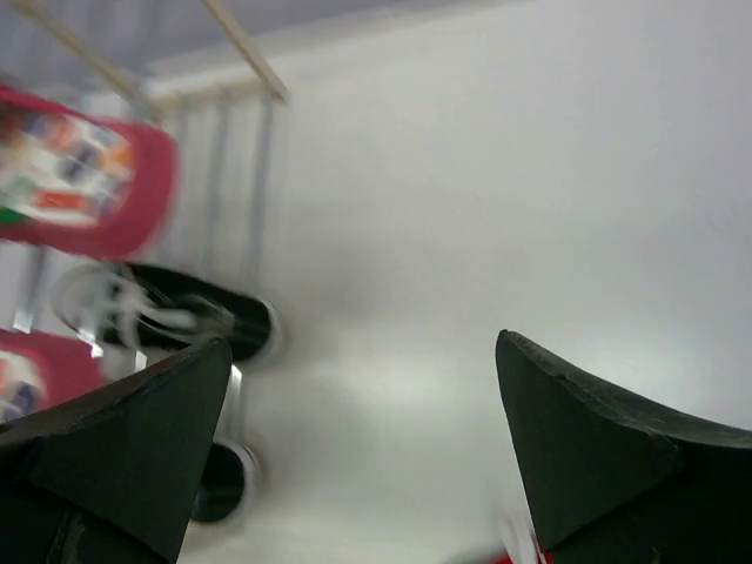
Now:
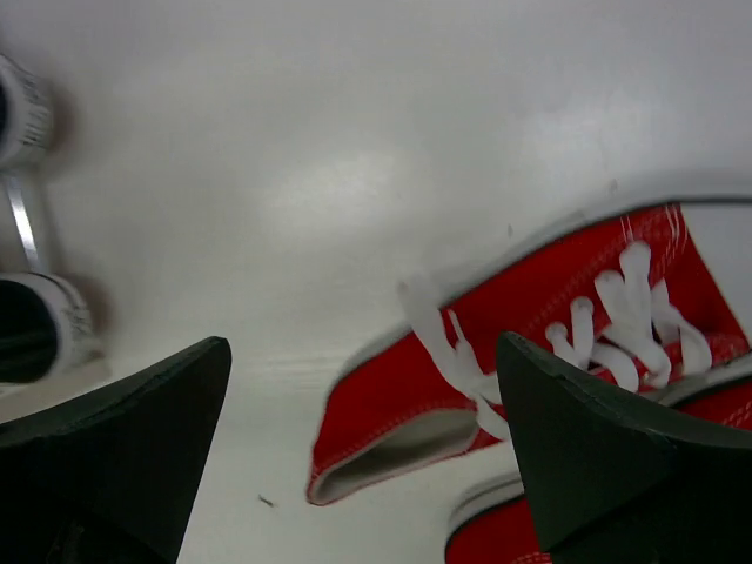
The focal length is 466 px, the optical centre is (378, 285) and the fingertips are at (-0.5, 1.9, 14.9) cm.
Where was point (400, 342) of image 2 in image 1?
[498, 561]
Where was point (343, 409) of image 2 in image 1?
out of view
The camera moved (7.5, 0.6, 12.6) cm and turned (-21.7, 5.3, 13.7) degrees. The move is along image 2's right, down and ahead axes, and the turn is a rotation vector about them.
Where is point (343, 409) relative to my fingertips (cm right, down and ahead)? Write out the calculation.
Same point in image 1: out of view, so can't triangulate
Depth by eye ≈ 24.6 cm
Right of the camera = (x - centre x) × depth / focal length = (343 - 378) × 24.6 / 466 = -1.8 cm
Down from the camera = (y - centre y) × depth / focal length = (409 - 285) × 24.6 / 466 = 6.5 cm
From the fingertips = (right, down, depth) - fingertips = (-1.8, 6.5, 24.6) - (-0.5, 1.9, 14.9) = (-1.3, 4.6, 9.7) cm
Between the fingers? no
